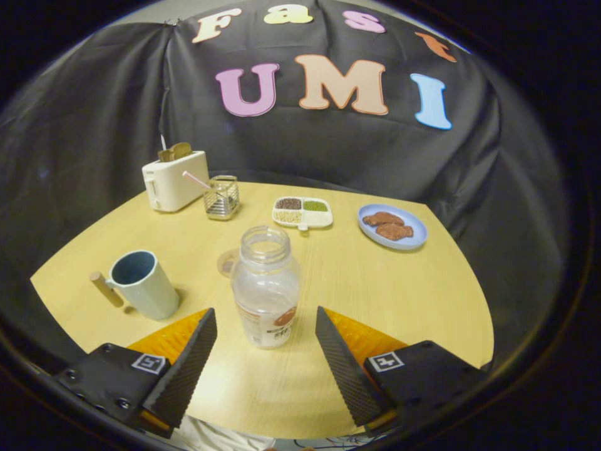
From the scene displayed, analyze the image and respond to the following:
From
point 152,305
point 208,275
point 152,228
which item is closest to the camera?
point 152,305

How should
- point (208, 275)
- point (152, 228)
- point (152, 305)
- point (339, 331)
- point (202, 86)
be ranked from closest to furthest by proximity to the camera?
point (339, 331) < point (152, 305) < point (208, 275) < point (152, 228) < point (202, 86)

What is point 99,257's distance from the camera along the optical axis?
0.329 metres

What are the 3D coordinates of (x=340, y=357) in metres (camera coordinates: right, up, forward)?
(0.024, -0.078, 0.085)

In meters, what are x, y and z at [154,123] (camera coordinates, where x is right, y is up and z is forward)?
(-0.746, 0.654, 0.760)

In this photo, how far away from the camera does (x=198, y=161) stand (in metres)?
0.584

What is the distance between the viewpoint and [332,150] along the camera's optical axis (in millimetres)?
774

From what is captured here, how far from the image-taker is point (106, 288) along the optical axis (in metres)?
0.181

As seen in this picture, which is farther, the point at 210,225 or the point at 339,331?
the point at 210,225

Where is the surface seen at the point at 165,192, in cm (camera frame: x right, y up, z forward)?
(-37.7, 11.3, 48.6)

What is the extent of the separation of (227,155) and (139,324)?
0.901m

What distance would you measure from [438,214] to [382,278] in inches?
23.35

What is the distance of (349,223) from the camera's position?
20.39 inches

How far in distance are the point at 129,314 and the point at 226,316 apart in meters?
0.182

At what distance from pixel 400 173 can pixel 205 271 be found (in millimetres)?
778

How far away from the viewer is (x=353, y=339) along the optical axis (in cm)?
9.9

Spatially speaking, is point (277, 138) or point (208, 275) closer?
point (208, 275)

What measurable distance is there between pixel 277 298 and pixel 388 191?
0.772 m

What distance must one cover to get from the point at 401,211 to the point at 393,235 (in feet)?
0.448

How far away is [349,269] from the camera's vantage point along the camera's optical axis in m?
0.380

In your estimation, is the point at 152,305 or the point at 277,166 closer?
the point at 152,305

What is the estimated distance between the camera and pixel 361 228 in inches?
19.54

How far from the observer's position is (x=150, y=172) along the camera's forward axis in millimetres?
454
